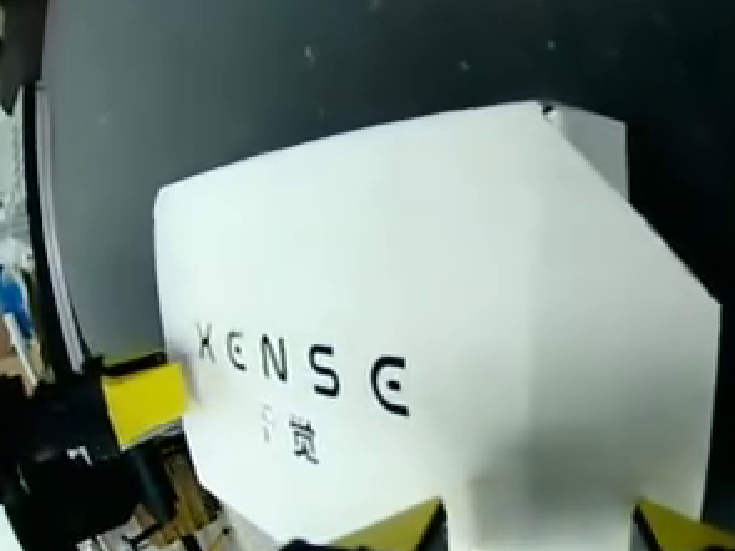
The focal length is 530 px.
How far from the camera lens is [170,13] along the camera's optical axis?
0.293 meters

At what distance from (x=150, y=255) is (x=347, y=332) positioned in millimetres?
268

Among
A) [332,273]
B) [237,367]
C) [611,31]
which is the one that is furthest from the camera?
[237,367]

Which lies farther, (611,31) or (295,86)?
(295,86)

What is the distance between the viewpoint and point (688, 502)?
9.1cm

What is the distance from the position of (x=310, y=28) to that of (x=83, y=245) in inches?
18.17

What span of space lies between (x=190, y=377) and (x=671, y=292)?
0.217 metres

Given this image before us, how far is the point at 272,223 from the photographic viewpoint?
0.170 m

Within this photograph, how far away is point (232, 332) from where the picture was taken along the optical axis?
200mm

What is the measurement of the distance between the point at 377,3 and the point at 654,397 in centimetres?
15.6

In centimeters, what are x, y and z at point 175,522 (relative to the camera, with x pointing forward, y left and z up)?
(257.9, 116.9, -130.7)

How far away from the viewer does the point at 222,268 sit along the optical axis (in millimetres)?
200

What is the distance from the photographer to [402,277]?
0.427ft

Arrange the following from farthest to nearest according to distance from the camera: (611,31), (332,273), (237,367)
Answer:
1. (237,367)
2. (332,273)
3. (611,31)

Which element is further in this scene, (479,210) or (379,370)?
(379,370)

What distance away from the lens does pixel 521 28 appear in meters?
0.133

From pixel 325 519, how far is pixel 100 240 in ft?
1.340

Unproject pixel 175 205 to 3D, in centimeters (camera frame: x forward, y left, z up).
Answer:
(23.2, 9.1, 3.2)

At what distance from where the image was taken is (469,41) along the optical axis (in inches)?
5.75

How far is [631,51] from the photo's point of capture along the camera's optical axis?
0.112 meters

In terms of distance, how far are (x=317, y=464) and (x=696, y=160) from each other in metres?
0.148

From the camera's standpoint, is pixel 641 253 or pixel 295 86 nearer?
pixel 641 253

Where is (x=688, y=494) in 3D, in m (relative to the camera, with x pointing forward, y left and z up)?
(0.091, -0.068, -0.049)
